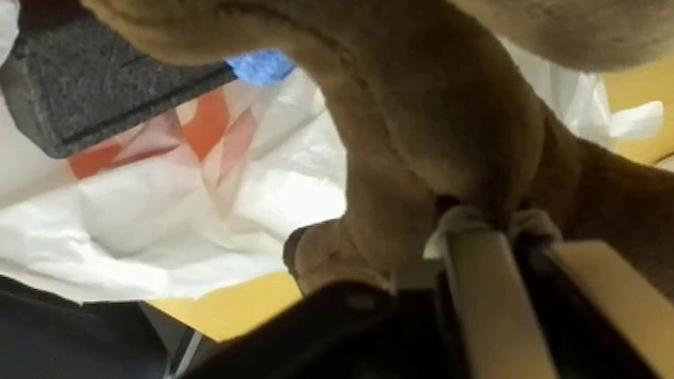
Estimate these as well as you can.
Prompt: please estimate depth for the dark grey block at (95,79)
[meters] Answer in a sentence.
Response: Along the camera's viewing axis, the dark grey block at (95,79) is 0.262 meters out.

Prompt: I want the one farther from the camera, point (246,225) or the brown plush moose at (404,79). Answer in a sentence.
Response: Seen from the camera, of point (246,225) and the brown plush moose at (404,79) the further one is point (246,225).

Prompt: Estimate, in the real 3D scene, the distance from point (246,225) to the brown plush moose at (404,79). [meters] Answer in a sentence.
Response: The Euclidean distance from point (246,225) to the brown plush moose at (404,79) measures 0.224 meters.

Prompt: the depth at point (37,259) (meters)? Answer in a sentence.
Response: Point (37,259) lies at roughly 0.293 meters from the camera.

Prompt: Find the real distance, not the image one, between the dark grey block at (95,79) and point (430,100). [meters] Answer in a sentence.
Response: A straight line from the dark grey block at (95,79) to point (430,100) would be 0.156 meters long.

